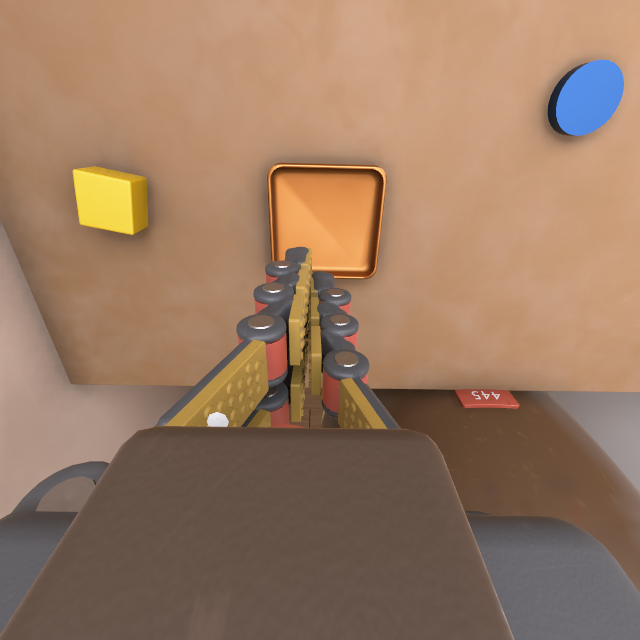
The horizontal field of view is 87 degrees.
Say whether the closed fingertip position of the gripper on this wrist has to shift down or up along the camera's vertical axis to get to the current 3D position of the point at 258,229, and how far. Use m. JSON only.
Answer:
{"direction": "up", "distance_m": 0.067}

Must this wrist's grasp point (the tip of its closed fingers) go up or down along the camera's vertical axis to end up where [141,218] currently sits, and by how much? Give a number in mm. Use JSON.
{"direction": "up", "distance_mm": 71}

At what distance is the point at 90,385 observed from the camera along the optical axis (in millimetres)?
395

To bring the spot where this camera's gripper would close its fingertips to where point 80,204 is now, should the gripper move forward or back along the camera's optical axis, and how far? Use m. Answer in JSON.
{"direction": "forward", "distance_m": 0.078}

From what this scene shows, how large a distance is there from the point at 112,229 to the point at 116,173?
41mm

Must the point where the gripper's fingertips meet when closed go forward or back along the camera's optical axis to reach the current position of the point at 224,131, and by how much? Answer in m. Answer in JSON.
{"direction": "forward", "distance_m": 0.080}

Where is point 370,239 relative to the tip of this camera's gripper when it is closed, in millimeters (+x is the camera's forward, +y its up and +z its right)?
(116, 58, 48)

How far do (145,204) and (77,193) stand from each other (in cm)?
4.4

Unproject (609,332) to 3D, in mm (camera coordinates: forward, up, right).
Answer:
(336, -13, 290)

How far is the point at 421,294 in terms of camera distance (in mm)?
314

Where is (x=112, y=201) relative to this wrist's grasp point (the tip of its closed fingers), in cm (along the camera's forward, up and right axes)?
(7.7, 7.7, -14.7)

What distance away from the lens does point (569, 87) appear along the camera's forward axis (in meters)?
0.229

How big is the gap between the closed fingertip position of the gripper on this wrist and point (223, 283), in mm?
164

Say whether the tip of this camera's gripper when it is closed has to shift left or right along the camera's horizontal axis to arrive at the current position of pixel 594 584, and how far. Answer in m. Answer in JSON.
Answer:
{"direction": "right", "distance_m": 0.038}

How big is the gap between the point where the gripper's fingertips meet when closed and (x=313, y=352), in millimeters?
60

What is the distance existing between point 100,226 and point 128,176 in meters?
0.043

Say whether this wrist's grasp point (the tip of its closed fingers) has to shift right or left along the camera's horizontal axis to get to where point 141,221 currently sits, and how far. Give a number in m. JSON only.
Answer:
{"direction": "left", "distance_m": 0.137}

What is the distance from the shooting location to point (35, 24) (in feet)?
0.718

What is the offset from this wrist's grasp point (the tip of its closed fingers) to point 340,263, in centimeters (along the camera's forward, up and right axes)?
(12.6, 4.0, 2.3)

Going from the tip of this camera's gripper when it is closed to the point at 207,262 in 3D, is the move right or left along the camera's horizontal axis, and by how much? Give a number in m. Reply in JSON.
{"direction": "left", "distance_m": 0.095}
